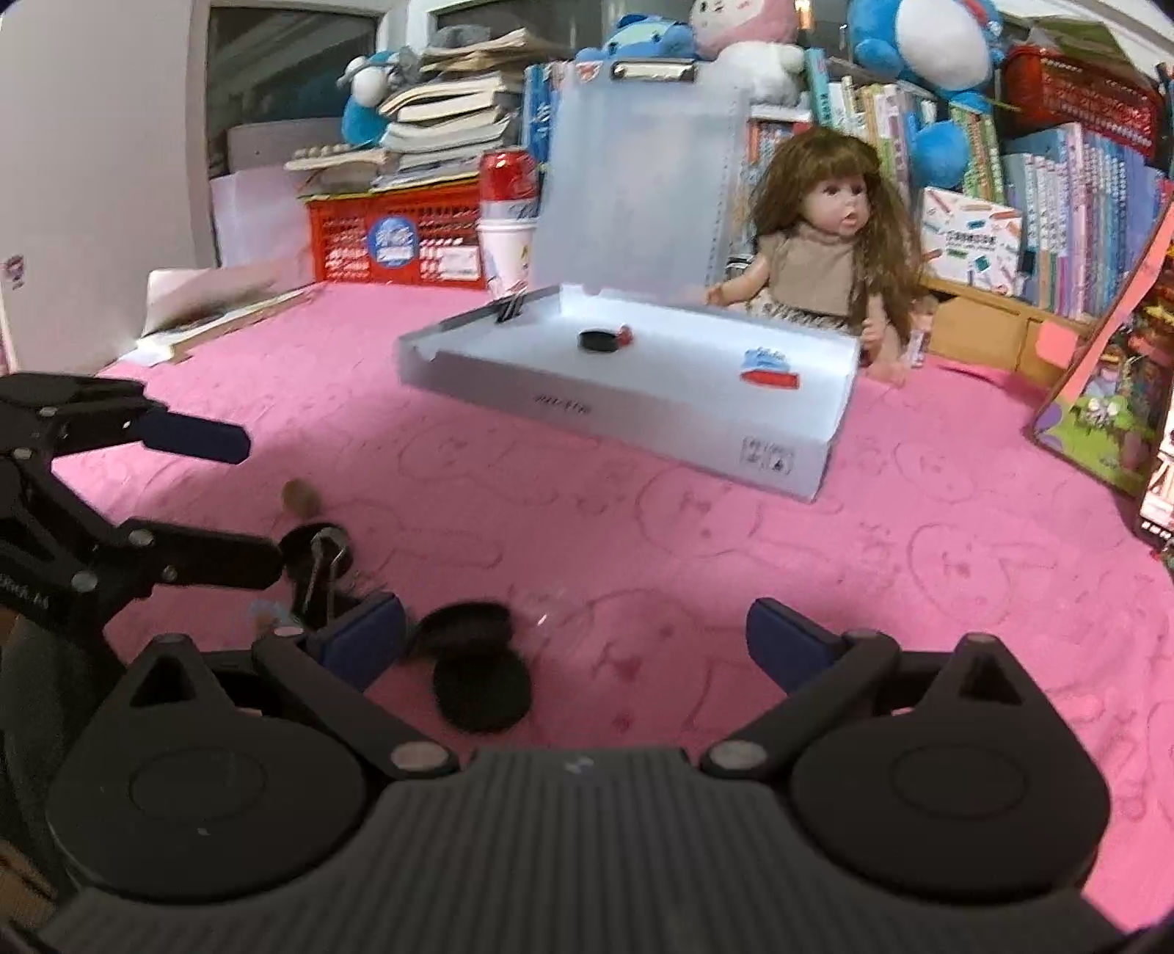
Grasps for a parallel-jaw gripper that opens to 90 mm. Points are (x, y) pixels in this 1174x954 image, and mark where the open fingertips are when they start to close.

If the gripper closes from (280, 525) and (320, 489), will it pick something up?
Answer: Yes

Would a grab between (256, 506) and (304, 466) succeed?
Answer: No

